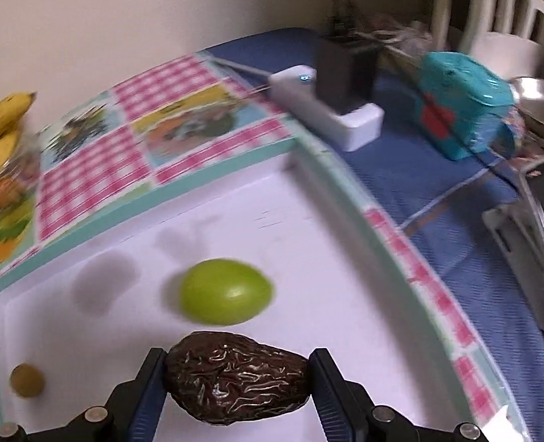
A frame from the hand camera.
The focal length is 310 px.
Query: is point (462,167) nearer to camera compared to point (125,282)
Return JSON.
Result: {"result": false}
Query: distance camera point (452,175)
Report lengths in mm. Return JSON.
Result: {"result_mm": 245}
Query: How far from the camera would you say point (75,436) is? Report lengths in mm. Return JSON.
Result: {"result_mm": 51}
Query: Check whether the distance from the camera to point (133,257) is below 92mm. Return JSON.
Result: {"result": false}
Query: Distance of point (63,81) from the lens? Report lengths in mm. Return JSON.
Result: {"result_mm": 336}
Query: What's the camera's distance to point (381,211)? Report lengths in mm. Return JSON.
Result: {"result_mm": 225}
